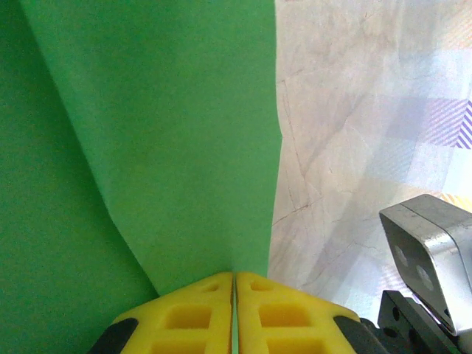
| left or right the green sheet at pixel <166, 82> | left |
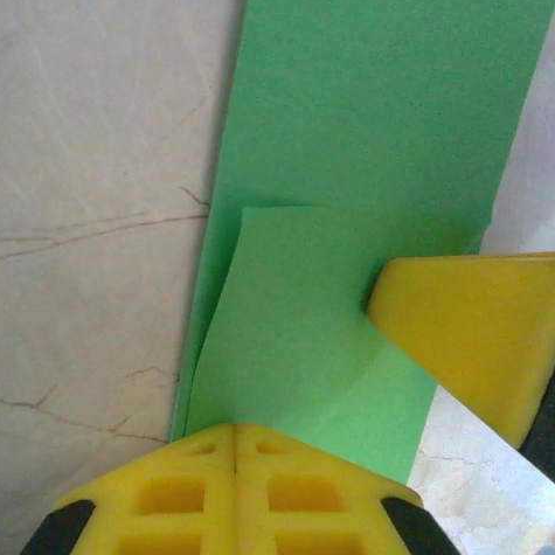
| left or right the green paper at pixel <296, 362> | right |
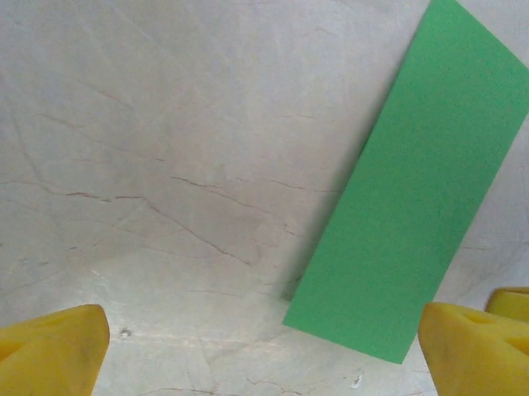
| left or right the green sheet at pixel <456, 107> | right |
